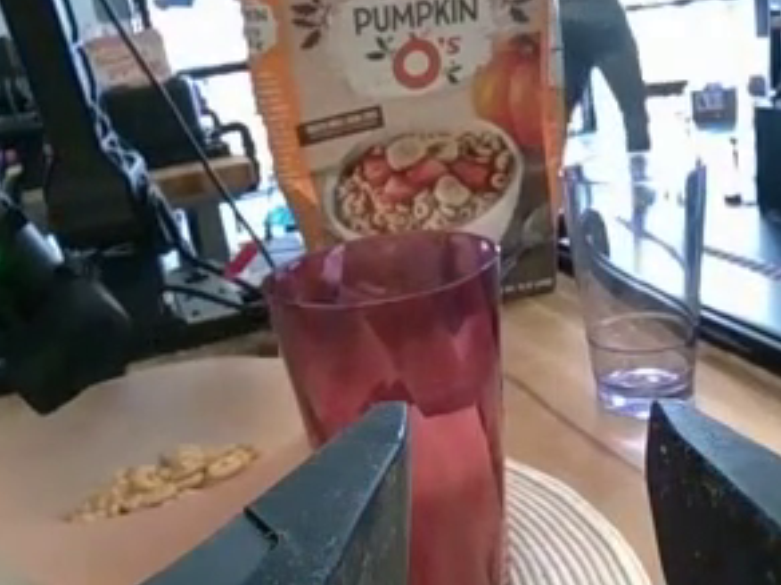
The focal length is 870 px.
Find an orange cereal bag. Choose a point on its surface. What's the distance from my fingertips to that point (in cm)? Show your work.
Where the fingertips would meet: at (556, 452), depth ≈ 10.9 cm
Orange cereal bag: at (410, 92), depth ≈ 67.0 cm
Forward = object depth - fingertip depth = 67.0 - 10.9 = 56.1 cm
Right of the fingertips ≈ -5.7 cm
Down from the fingertips ≈ -18.1 cm
Total distance = √(forward² + right² + down²) = √(56.1² + (-5.7)² + (-18.1)²) = 59.2 cm
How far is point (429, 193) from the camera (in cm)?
70.5
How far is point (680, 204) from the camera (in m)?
0.48
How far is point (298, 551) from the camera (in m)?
0.07
